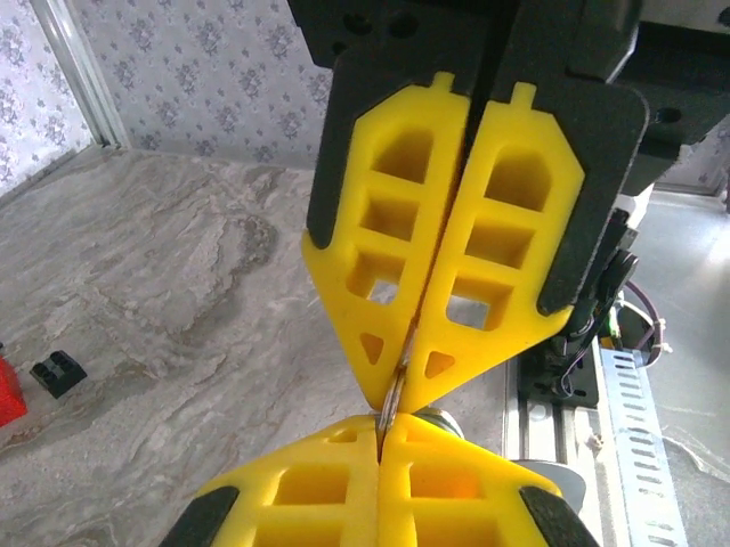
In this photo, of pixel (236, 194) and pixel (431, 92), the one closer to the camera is pixel (431, 92).
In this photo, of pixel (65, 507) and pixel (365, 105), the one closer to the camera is pixel (365, 105).
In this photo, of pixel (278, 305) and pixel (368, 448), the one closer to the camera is pixel (368, 448).
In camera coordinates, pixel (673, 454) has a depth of 36.4 centimetres.
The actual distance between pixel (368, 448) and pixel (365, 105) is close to 6.1 centimetres.
